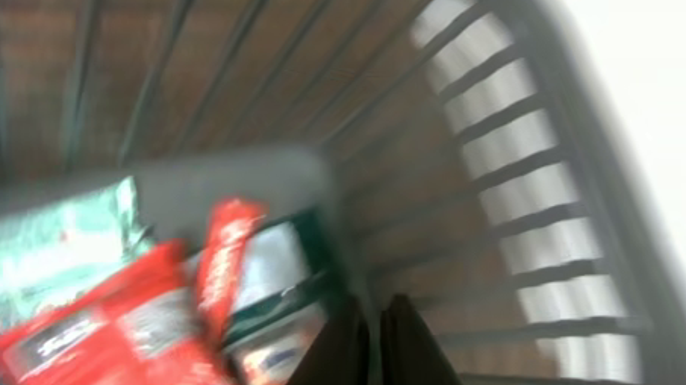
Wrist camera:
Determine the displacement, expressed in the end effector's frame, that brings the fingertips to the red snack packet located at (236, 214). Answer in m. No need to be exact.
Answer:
0.10m to the left, 0.14m down and 0.25m forward
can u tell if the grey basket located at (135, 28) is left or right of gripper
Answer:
left
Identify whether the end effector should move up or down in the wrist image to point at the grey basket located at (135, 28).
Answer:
up
